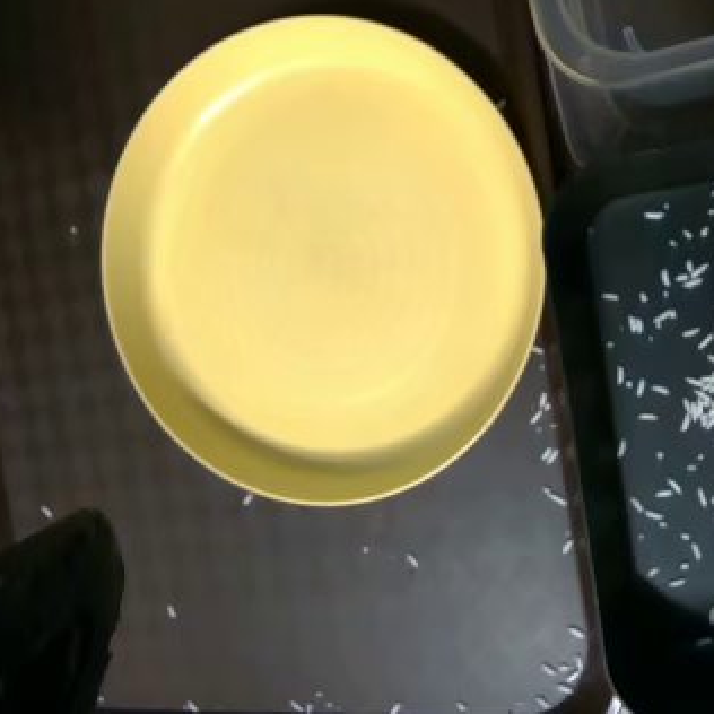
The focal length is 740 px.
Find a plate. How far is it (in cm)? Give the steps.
Location: (326, 267)
Edge pixels: (323, 16), (323, 504)
Size in the image = 504 − 16 = 488 px
Real size ≈ 19.2 cm
Depth = focal length × real size / size in the image = 740 × 19.2 / 488 = 29.1 cm
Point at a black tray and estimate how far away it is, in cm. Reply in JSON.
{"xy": [676, 674], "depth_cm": 26.3}
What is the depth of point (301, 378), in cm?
30.0
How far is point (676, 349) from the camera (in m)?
0.260
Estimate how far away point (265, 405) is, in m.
0.306
